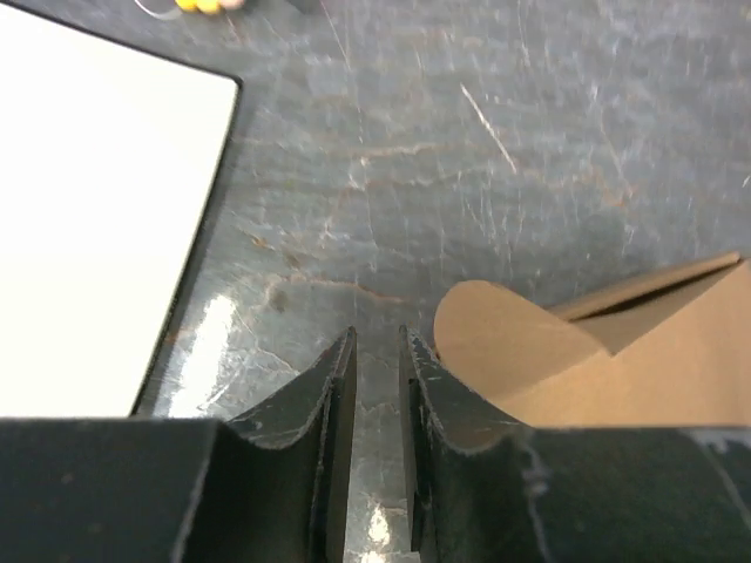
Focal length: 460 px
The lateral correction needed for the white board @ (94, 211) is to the left.
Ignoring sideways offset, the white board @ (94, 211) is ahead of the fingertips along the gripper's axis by 3.9 inches.
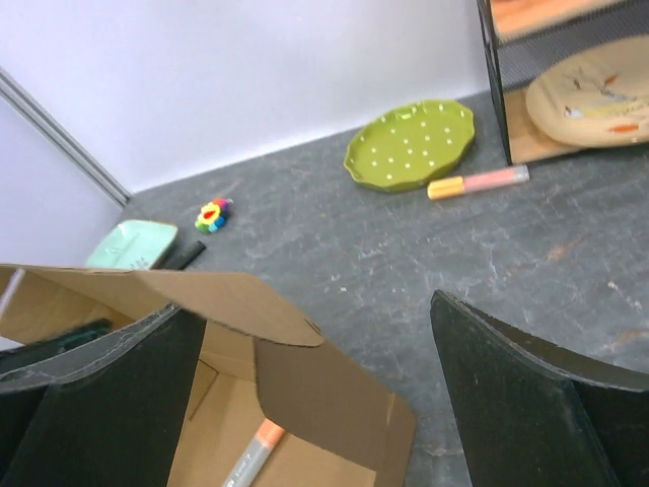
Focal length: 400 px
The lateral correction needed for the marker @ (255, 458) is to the left.
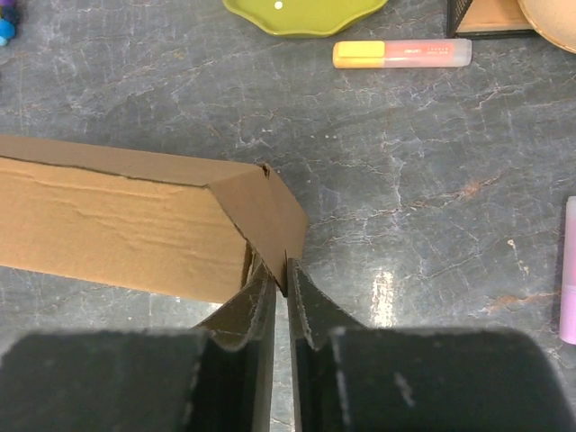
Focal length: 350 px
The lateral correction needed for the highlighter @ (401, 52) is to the right.
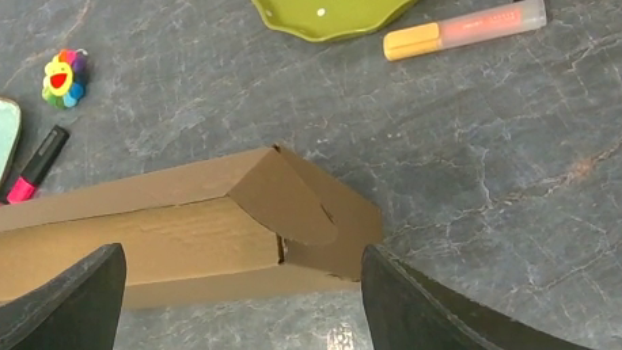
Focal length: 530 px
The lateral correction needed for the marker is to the right.
